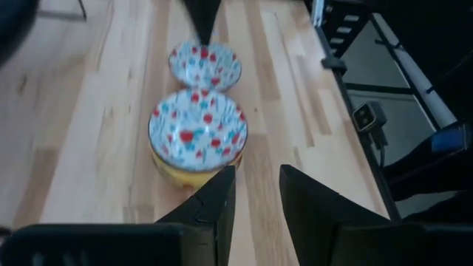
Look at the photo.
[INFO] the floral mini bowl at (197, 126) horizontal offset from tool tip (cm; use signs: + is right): -6.9
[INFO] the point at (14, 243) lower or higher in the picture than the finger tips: lower
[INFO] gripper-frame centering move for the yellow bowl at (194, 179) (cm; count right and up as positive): -6.0, -8.4
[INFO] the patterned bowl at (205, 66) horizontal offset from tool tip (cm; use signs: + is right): -7.2
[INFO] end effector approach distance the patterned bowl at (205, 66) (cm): 36.9
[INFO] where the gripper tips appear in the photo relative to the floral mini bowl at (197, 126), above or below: below
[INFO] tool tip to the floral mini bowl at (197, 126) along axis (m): 0.229
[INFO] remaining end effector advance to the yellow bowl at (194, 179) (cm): 14.0
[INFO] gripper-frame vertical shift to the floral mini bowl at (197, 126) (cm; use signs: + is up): -5.0
